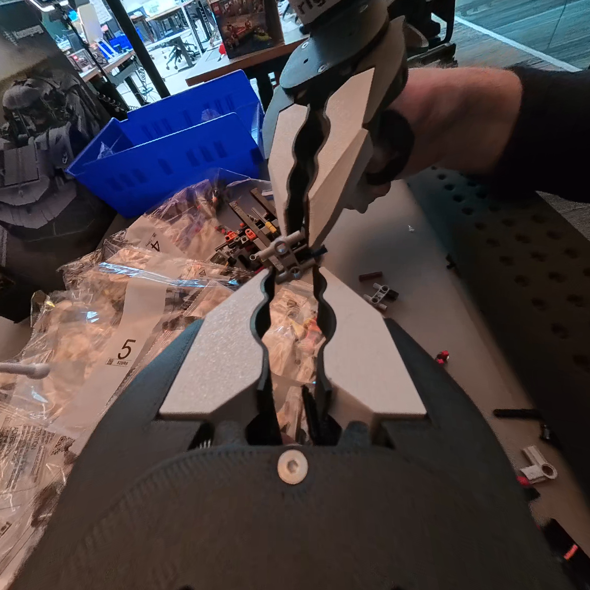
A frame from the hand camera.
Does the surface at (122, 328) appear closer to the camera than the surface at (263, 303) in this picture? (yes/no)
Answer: No
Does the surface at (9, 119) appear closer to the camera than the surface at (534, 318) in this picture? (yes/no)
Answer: No
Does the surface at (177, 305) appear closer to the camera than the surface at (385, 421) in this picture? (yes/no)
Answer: No
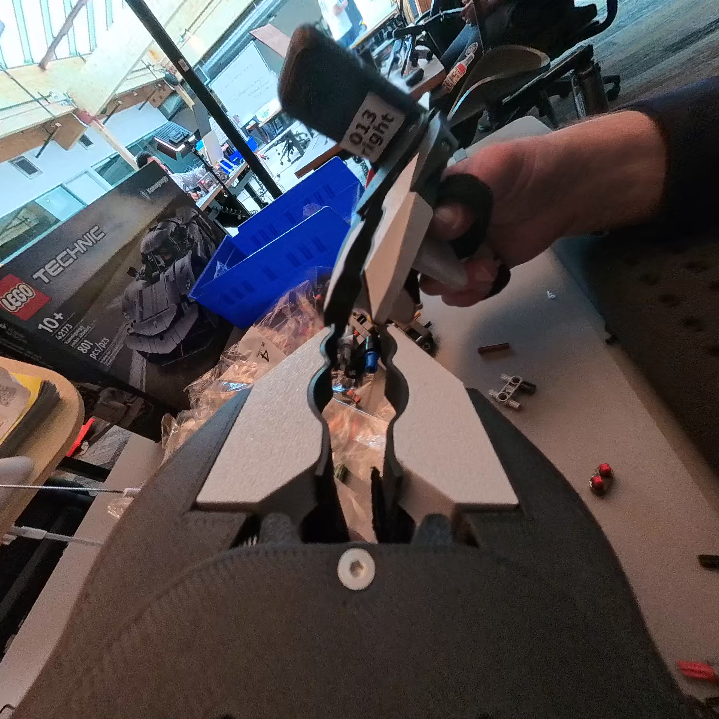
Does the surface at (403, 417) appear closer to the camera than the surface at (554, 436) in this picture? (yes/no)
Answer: Yes
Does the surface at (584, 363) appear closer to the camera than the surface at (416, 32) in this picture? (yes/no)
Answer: Yes
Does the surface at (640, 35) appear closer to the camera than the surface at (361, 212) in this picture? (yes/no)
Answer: No
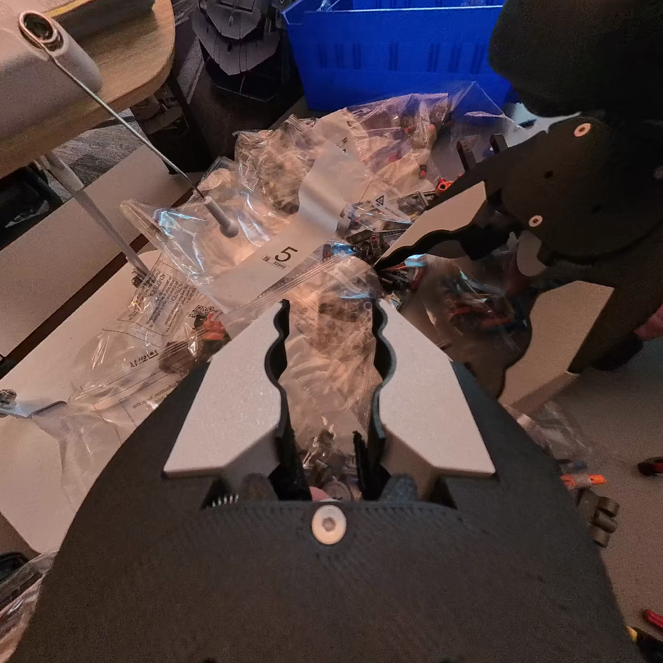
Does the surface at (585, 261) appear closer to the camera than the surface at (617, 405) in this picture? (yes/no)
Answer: Yes
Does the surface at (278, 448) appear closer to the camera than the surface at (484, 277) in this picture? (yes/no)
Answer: Yes
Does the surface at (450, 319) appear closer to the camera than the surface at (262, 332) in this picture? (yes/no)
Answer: No
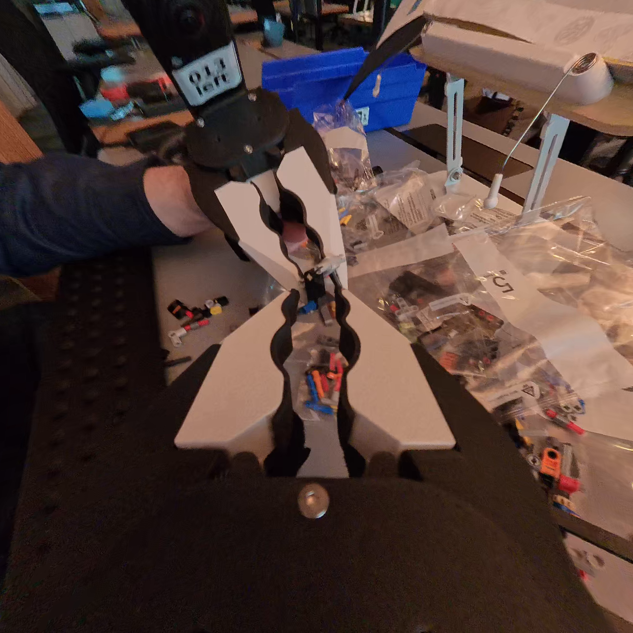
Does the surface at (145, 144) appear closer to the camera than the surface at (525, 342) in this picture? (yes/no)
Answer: No
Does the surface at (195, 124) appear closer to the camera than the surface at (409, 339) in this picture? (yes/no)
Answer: Yes
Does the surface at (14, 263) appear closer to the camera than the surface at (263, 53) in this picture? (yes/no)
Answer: Yes
